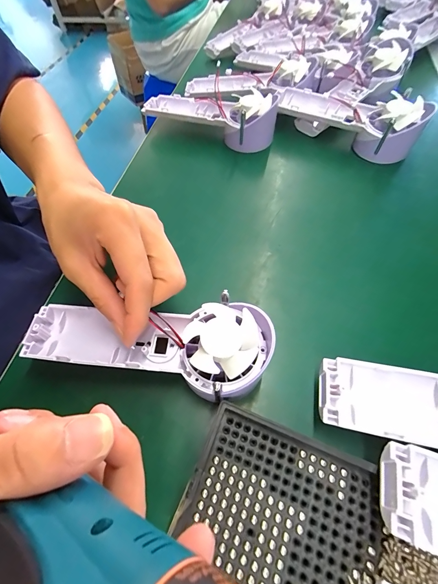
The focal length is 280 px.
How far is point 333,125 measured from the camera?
13.45 inches

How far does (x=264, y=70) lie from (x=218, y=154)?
0.502 ft

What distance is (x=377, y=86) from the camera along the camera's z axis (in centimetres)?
38.8

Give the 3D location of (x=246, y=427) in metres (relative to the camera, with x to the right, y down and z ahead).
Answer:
(0.016, 0.088, 0.186)

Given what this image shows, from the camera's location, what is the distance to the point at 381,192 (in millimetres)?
325

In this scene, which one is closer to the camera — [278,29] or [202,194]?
[202,194]

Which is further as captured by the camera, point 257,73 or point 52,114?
point 257,73

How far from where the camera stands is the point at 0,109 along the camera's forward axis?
0.878ft

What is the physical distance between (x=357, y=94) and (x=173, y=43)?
79.5cm

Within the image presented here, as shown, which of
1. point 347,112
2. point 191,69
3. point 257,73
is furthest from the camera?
point 191,69

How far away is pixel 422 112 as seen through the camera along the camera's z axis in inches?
11.96

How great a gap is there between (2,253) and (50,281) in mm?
56

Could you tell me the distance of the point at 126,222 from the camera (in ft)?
0.544

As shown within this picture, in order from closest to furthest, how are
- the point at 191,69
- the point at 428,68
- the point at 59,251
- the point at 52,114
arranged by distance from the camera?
the point at 59,251, the point at 52,114, the point at 428,68, the point at 191,69

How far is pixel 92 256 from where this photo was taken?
186mm

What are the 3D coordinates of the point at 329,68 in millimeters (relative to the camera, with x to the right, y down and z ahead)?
(146, -299, 382)

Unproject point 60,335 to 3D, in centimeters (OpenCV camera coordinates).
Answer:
(-12.5, 3.4, 21.2)

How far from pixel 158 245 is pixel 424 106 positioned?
32.2 centimetres

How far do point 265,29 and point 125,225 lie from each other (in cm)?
54.1

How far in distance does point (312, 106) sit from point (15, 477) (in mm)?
438

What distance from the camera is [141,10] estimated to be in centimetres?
82.5

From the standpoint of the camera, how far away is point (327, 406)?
18.1 cm

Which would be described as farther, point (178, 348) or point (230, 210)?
point (230, 210)
